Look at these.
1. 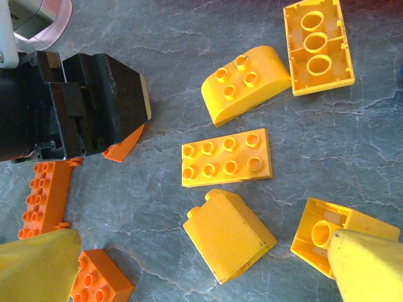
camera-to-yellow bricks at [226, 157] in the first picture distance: 167 mm
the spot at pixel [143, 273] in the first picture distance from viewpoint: 184 mm
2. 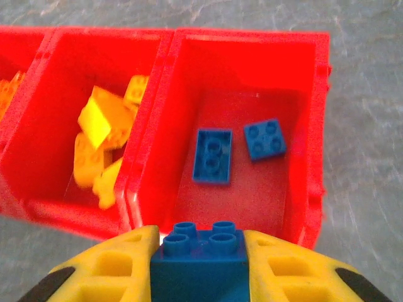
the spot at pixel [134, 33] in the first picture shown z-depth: 269 mm
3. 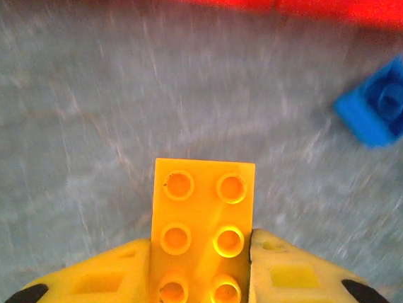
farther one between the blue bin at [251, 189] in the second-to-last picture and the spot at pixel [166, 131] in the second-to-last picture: The blue bin at [251, 189] in the second-to-last picture
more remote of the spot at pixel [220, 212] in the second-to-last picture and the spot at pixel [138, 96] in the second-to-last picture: The spot at pixel [138, 96] in the second-to-last picture
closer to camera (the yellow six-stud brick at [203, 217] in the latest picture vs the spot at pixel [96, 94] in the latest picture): The yellow six-stud brick at [203, 217] in the latest picture
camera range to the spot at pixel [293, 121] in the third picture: 156 mm
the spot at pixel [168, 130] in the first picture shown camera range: 210 mm
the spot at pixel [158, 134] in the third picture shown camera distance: 149 mm
